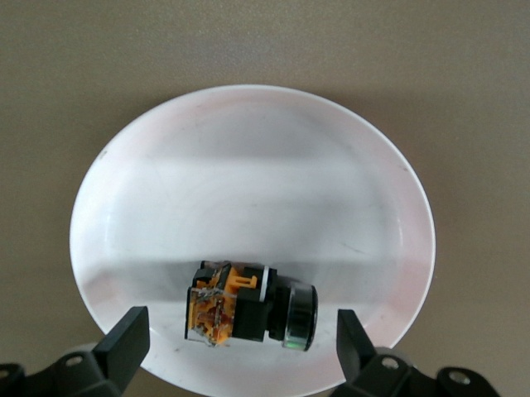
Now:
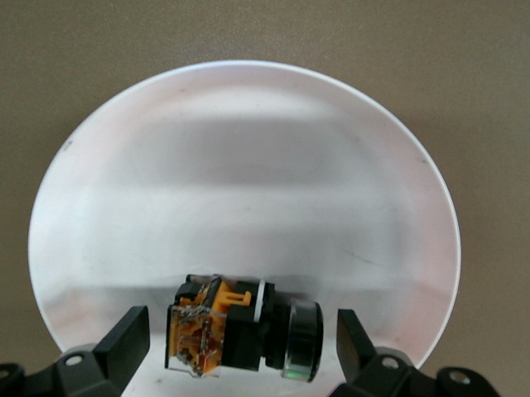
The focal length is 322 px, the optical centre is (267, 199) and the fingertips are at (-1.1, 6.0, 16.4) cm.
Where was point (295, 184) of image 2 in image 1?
[295, 184]
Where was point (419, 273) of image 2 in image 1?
[401, 261]
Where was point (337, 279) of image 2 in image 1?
[331, 265]
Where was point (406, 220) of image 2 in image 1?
[390, 216]
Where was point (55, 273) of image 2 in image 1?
[90, 260]
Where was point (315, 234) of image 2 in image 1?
[312, 227]
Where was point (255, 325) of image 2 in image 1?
[260, 304]
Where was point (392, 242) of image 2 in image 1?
[379, 235]
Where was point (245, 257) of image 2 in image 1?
[251, 245]
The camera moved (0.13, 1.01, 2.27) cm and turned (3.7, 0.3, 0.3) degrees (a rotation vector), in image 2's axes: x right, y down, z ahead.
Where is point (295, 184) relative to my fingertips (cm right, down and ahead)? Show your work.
In image 1: (295, 184)
Lens distortion: small
Corrected for the turn = (295, 184) rotated by (-3.7, -0.3, -0.3) degrees = (293, 205)
Shift in y = 205 - 184 = 21 px
Pixels from centre = 205 - 199 = 6 px
Depth = (focal length * move down - pixels from centre * move ahead) / shift = (322 * 1.01 - 6 * 2.27) / 21 = (325.22 - 13.62) / 21 = 311.6 / 21 = 14.8 cm
Right of the camera = (x - centre x) * depth / focal length = (295 - 267) * 14.8 / 322 = 1.3 cm
Down from the camera = (y - centre y) * depth / focal length = (184 - 199) * 14.8 / 322 = -0.7 cm
From the fingertips = (right, down, depth) - fingertips = (1.3, -0.7, 14.8) - (-1.1, 6.0, 16.4) = (2.4, -6.7, -1.6) cm
Between the fingers? no
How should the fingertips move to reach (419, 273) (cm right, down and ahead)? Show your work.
In image 1: (401, 261)
Lens distortion: small
Corrected for the turn = (401, 261) rotated by (-3.7, -0.3, -0.3) degrees = (401, 282)
Shift in x = 401 - 419 = -18 px
Pixels from centre = 401 - 267 = 134 px
Depth = (focal length * move right - pixels from centre * move ahead) / shift = (322 * 0.13 - 134 * 2.27) / (-18) = (41.86 - 304.18) / (-18) = -262.32 / (-18) = 14.6 cm
Right of the camera = (x - centre x) * depth / focal length = (419 - 267) * 14.6 / 322 = 6.9 cm
Down from the camera = (y - centre y) * depth / focal length = (273 - 199) * 14.6 / 322 = 3.4 cm
From the fingertips = (right, down, depth) - fingertips = (6.9, 3.4, 14.6) - (-1.1, 6.0, 16.4) = (8.0, -2.6, -1.8) cm
Between the fingers? no
